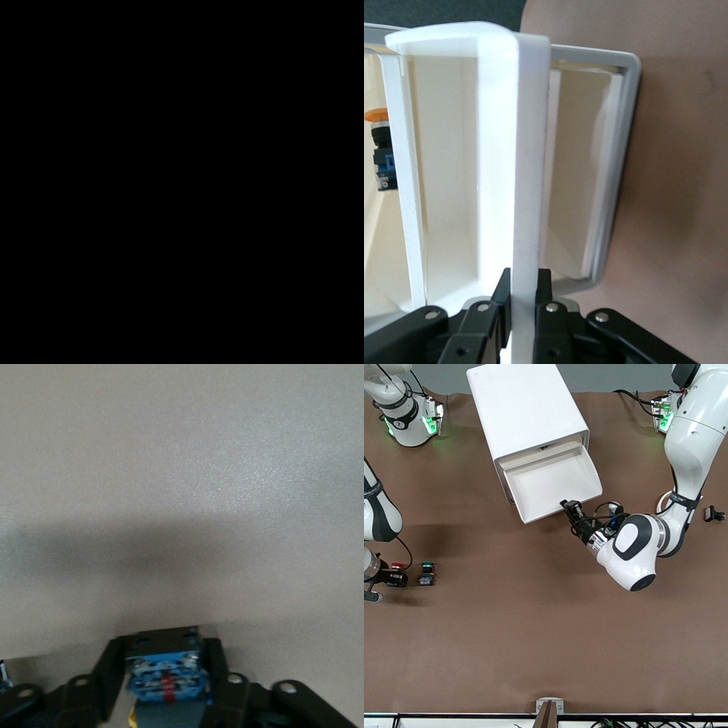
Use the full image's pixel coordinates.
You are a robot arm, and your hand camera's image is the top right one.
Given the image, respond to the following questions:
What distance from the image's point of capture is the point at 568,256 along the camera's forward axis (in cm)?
41.3

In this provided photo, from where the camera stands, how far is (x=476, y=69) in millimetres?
235

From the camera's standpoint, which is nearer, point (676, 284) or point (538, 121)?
point (538, 121)

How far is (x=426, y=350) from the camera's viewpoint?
0.104m

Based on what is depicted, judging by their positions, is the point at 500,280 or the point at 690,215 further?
the point at 690,215

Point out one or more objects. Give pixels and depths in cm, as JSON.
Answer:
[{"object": "orange-capped button", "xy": [377, 144], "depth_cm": 26.3}]

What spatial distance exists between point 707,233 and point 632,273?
0.112 metres

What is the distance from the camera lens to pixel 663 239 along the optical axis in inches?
10.76

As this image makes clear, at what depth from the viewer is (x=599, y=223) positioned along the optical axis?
1.145 ft

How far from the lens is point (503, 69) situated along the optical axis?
15.5cm

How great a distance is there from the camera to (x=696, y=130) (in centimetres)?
23.5

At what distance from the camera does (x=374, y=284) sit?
1.091 ft

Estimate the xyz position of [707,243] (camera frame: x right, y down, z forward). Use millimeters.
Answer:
(127, 48, 228)

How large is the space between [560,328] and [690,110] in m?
0.209

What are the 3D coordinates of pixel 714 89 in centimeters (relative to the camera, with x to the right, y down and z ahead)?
(12.6, -6.9, 22.0)

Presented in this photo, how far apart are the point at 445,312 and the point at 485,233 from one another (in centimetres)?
13.2

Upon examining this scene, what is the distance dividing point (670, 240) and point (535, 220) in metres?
0.186

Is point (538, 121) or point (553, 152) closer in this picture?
point (538, 121)
